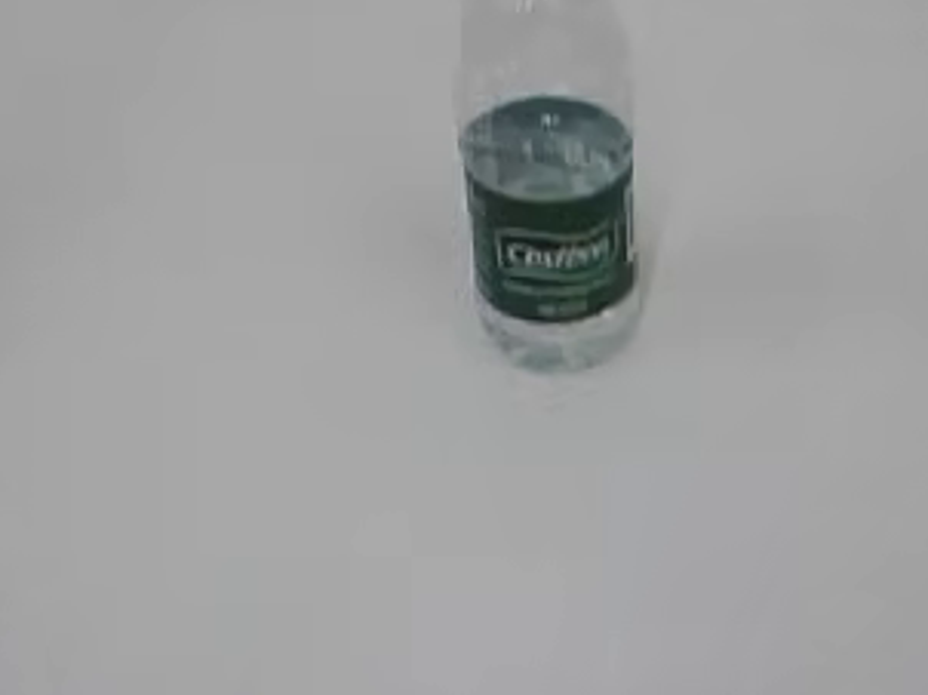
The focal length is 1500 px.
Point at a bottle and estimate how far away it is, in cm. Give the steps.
Position in the image: (542, 53)
Edge pixels: (460, 125), (632, 115)
Apparent size = √((632 - 460)² + (125 - 115)²) = 172 px
Physical size ≈ 5.5 cm
Depth = focal length × physical size / apparent size = 1500 × 5.5 / 172 = 48.0 cm
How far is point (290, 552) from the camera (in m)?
0.487
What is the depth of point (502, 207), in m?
0.490
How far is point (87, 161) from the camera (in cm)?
63.4
